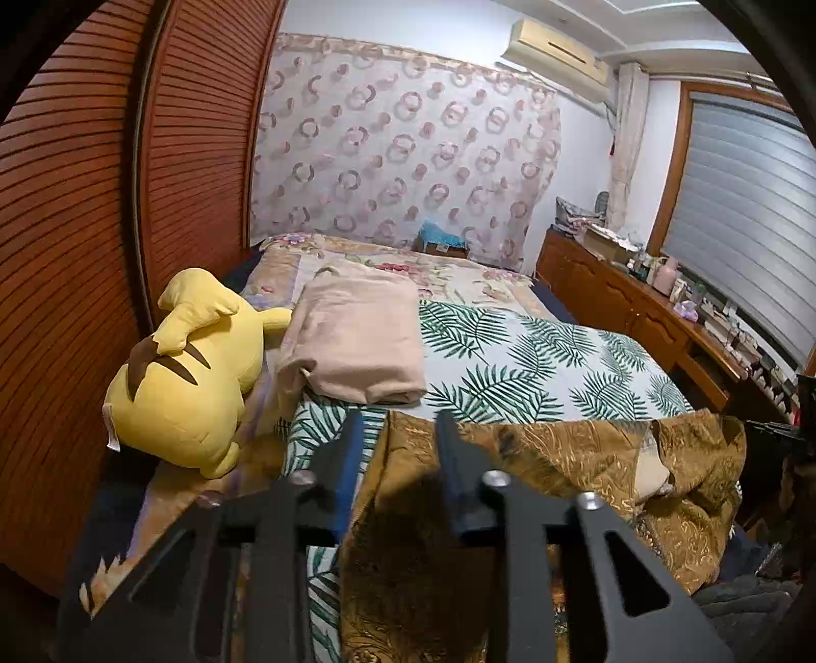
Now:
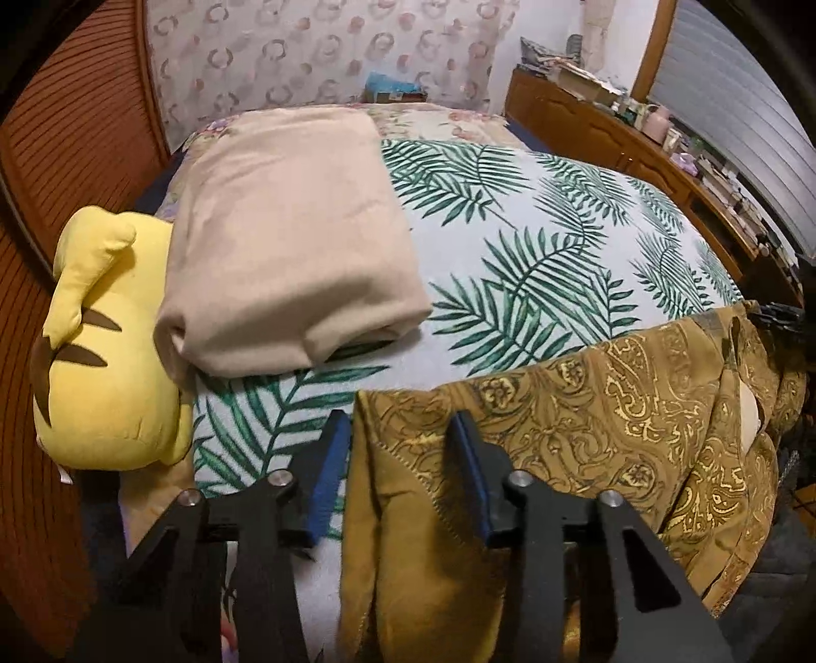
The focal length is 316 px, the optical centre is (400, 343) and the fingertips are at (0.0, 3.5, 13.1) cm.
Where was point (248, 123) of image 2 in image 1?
[341, 267]
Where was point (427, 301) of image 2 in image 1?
[427, 389]
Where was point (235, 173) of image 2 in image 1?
[337, 301]
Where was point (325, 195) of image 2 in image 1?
[384, 328]
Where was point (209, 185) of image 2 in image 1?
[320, 303]
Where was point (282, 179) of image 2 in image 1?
[364, 315]
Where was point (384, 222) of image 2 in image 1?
[412, 349]
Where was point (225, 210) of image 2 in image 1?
[332, 322]
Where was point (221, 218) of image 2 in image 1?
[330, 325]
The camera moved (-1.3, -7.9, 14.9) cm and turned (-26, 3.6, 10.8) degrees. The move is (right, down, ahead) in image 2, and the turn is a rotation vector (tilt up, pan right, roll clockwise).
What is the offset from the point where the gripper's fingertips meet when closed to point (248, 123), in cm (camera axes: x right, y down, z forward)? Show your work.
In image 1: (341, 267)
Lens distortion: too large to triangulate
Depth ≈ 19.9 cm
Right of the camera ≈ -13.1 cm
Down from the camera ≈ -18.9 cm
From the fingertips = (right, down, depth) − fingertips = (-13.1, -18.9, 19.9) − (0.0, 3.5, 13.1) = (-13.1, -22.4, 6.8) cm
Would closing now pinch that exact spot? no
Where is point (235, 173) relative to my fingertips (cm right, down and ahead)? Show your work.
In image 1: (337, 301)
Lens distortion: too large to triangulate
Depth ≈ 17.0 cm
Right of the camera ≈ -11.2 cm
Down from the camera ≈ -11.5 cm
From the fingertips = (right, down, depth) − fingertips = (-11.2, -11.5, 17.0) − (0.0, 3.5, 13.1) = (-11.2, -15.0, 3.9) cm
Would closing now pinch that exact spot? no
